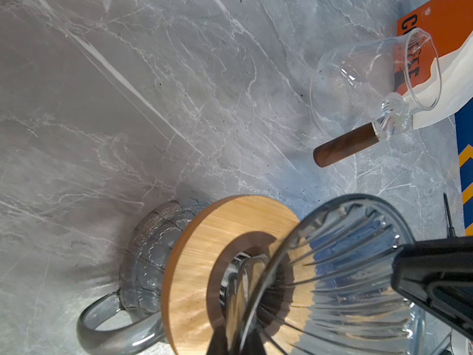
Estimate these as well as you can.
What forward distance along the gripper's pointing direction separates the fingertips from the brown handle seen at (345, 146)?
Roughly 19.8 centimetres ahead of the tips.
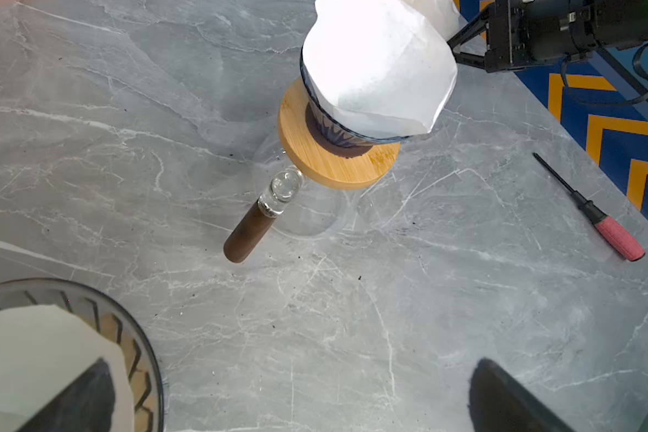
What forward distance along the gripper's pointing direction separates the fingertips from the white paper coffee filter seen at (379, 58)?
Roughly 18.4 centimetres ahead of the tips.
